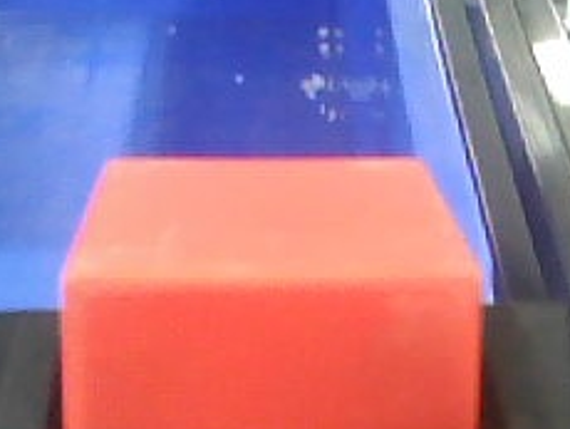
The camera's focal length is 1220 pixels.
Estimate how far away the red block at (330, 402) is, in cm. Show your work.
True size ≈ 3.3 cm
Opposite edges: (63, 406), (479, 401)
Size in the image = √((479 - 63)² + (406 - 401)²) = 416 px
Depth = focal length · true size / size in the image = 1220 · 3.3 / 416 = 9.7 cm
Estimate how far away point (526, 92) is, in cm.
70.7
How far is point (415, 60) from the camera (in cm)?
49.4
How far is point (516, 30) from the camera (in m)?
0.76
